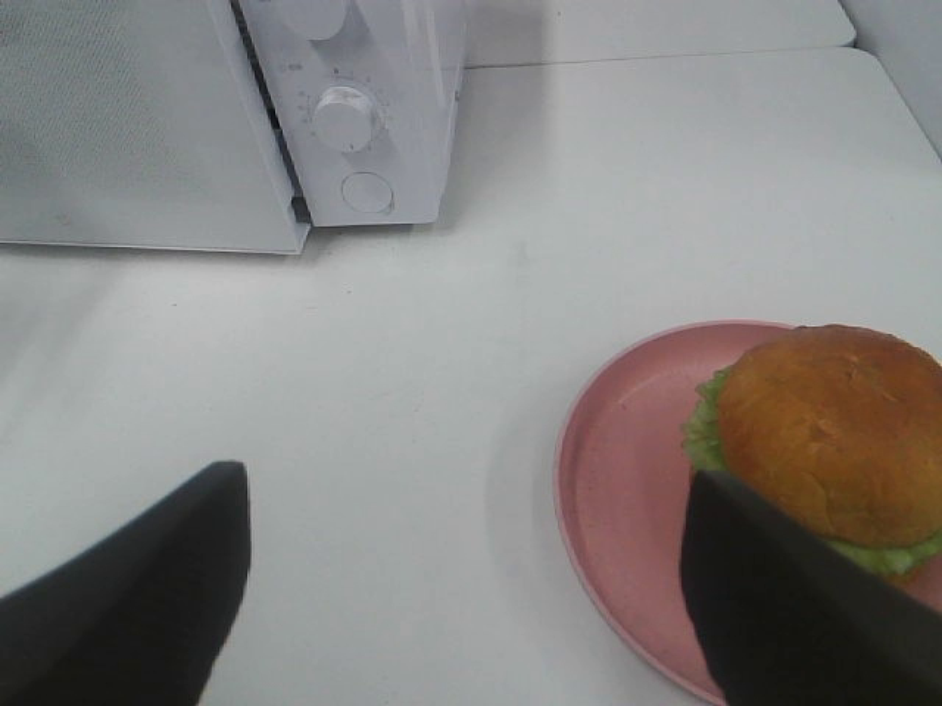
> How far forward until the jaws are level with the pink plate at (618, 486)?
22.5cm.
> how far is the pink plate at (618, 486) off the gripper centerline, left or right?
Right by 8.1cm.
